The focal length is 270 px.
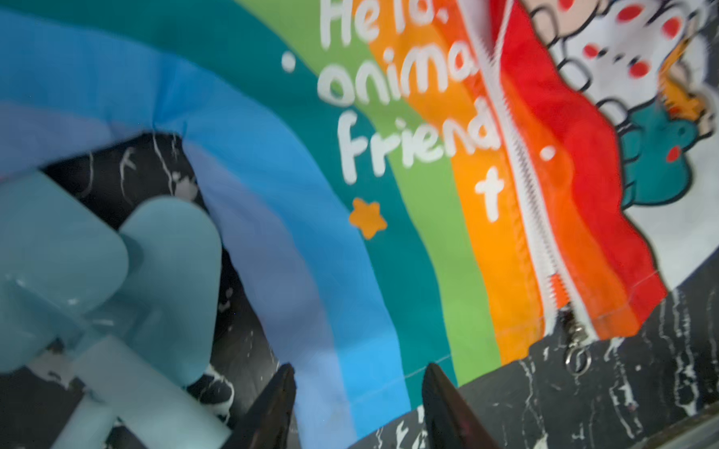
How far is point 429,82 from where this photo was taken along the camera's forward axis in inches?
6.49

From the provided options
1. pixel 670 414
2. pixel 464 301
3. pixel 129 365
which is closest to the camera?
pixel 129 365

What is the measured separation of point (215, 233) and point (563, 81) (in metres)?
0.23

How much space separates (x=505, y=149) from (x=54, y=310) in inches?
9.52

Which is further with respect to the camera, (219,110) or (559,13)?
(559,13)

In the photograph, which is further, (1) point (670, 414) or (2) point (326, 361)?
(1) point (670, 414)

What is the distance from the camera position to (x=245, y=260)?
0.492ft

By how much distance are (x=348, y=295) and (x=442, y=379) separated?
3.09 inches

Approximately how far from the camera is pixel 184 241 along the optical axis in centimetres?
13.3

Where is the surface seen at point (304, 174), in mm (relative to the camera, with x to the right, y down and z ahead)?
(-29, -25, 145)

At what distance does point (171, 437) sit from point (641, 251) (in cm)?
30.3

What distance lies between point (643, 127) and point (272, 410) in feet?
0.86

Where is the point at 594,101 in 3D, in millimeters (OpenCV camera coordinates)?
(158, -77, 179)

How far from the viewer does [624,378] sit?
0.20m

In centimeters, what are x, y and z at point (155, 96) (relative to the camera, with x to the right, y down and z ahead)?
(-10.0, -5.9, 13.4)

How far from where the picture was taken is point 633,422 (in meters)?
0.20

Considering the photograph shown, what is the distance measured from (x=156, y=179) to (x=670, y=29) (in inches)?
12.67

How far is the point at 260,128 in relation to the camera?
0.14m

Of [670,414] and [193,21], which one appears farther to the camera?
[670,414]

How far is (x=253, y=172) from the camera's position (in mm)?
140

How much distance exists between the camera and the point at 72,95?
0.421 ft

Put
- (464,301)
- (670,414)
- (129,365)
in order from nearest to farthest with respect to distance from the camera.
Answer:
(129,365), (464,301), (670,414)

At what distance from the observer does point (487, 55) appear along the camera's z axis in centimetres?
17.0
